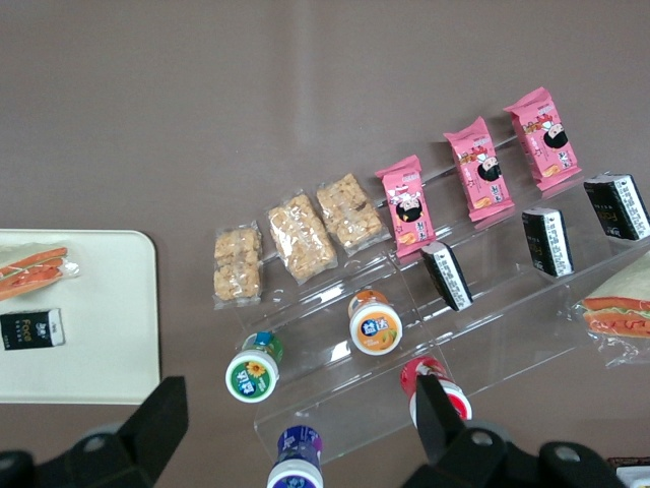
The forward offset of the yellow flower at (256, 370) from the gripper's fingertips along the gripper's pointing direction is 25 centimetres.
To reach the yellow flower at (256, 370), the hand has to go left.
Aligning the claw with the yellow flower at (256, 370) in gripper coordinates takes 7 centimetres to the left and 11 centimetres down.
